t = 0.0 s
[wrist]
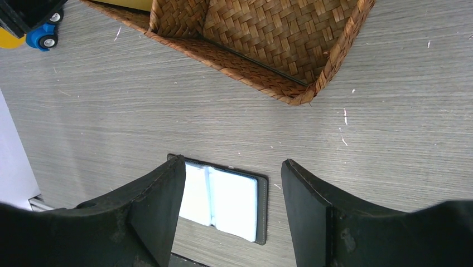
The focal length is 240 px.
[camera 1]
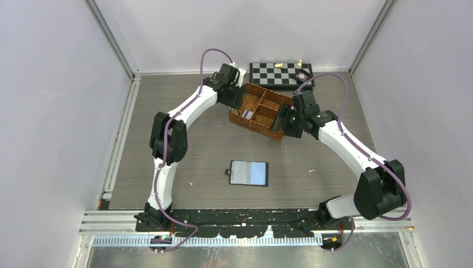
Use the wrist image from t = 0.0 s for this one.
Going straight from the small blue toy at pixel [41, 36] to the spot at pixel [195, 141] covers 300 mm.
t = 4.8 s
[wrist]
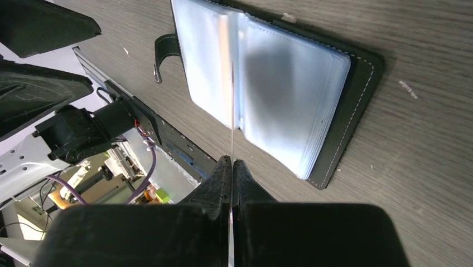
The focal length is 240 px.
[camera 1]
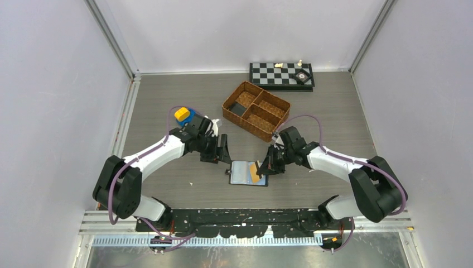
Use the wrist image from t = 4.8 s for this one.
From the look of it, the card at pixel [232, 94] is 183 mm from the camera.
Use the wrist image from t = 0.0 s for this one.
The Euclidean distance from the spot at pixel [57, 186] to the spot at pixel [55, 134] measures 154 mm.
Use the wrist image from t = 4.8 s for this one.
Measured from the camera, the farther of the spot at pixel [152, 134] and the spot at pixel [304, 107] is the spot at pixel [152, 134].
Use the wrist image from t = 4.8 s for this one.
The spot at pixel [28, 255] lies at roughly 614 mm from the camera.
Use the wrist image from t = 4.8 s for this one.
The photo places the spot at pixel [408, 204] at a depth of 130 mm.
